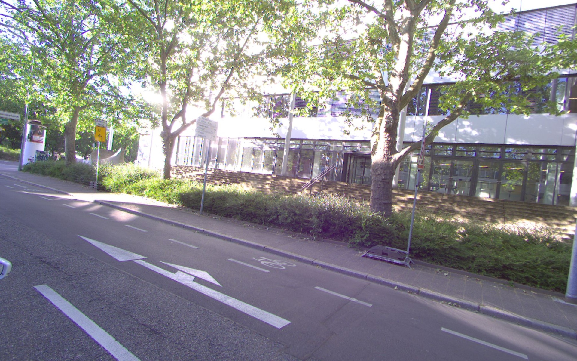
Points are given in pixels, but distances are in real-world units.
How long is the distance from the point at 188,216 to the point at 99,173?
27.9 feet

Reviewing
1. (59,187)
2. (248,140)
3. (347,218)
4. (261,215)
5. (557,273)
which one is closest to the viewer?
(557,273)

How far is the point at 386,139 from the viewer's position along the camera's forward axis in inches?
340

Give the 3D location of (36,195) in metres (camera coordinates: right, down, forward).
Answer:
(-10.02, 0.26, 11.72)

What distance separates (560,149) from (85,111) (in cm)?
3138

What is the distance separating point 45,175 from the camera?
19.5 meters

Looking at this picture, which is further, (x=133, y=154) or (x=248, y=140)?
(x=133, y=154)

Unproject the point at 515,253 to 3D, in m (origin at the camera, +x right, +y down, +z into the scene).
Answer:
(5.29, 1.46, 6.96)

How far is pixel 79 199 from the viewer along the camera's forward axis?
12.4m

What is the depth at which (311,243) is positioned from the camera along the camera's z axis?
8.50 meters

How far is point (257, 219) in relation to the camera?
10331 mm

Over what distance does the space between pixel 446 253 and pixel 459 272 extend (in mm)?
498

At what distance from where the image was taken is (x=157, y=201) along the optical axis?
13118mm

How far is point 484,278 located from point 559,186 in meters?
14.8

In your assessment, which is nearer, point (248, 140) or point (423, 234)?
point (423, 234)

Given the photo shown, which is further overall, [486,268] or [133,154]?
[133,154]

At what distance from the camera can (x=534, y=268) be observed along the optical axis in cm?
650

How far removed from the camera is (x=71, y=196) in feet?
42.3

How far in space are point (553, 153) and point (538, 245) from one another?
1336 cm

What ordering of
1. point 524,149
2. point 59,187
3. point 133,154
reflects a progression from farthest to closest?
point 133,154, point 524,149, point 59,187

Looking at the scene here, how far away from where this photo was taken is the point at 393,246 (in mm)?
7826

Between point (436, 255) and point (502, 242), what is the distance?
5.41 feet

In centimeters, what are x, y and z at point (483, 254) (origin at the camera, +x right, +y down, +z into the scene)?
(460, 149, 706)
